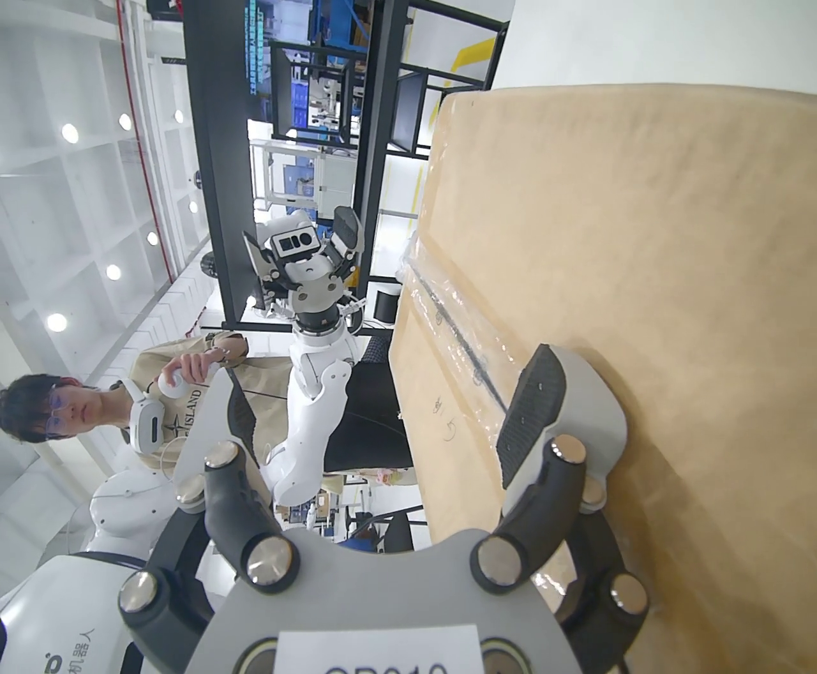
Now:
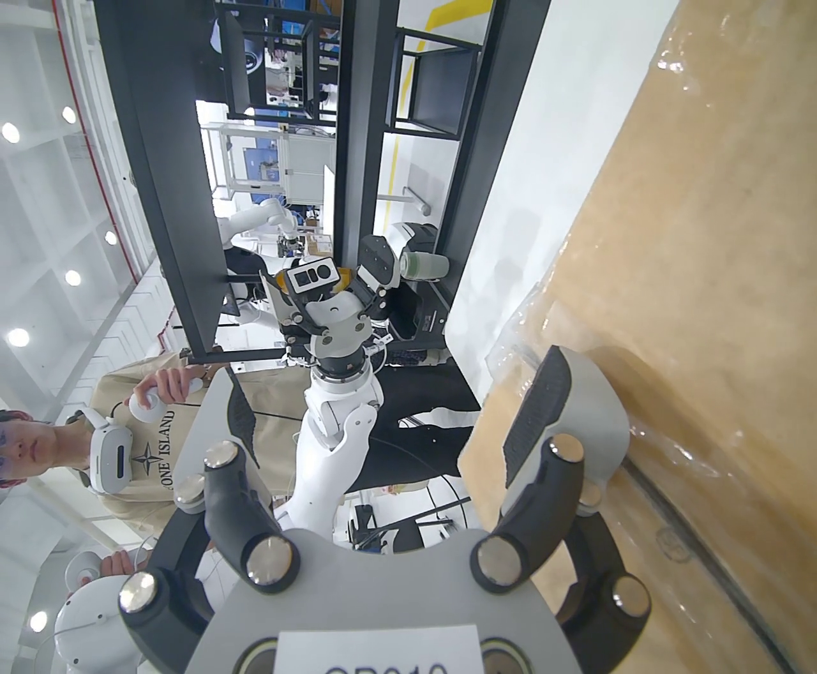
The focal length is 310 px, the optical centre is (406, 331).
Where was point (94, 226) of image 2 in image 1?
[138, 227]
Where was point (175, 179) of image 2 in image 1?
[228, 180]
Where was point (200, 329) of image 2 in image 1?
[234, 298]
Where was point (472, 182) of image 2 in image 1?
hidden
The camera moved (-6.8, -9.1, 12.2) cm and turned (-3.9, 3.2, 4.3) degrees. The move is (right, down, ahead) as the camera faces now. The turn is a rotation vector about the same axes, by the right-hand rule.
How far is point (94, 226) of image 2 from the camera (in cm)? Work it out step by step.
In image 1: (138, 227)
Lens distortion: too large to triangulate
Estimated depth ~ 367.2 cm
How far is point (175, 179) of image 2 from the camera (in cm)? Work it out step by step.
In image 1: (228, 180)
Lens distortion: too large to triangulate
Estimated depth ~ 50.3 cm
